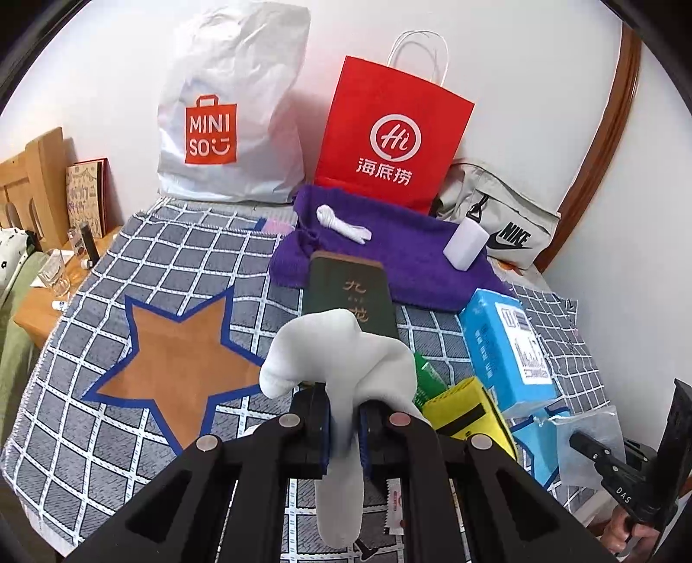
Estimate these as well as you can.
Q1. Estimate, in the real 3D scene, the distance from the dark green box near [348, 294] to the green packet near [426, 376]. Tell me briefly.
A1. roughly 4.0 inches

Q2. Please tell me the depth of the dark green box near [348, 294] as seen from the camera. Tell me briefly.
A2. The dark green box near [348, 294] sits about 9.0 inches away.

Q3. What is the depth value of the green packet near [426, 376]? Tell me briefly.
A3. 8.7 inches.

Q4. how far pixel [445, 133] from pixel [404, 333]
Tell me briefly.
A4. Close to 13.4 inches.

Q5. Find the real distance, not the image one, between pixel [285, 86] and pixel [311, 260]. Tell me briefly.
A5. That's roughly 9.5 inches.

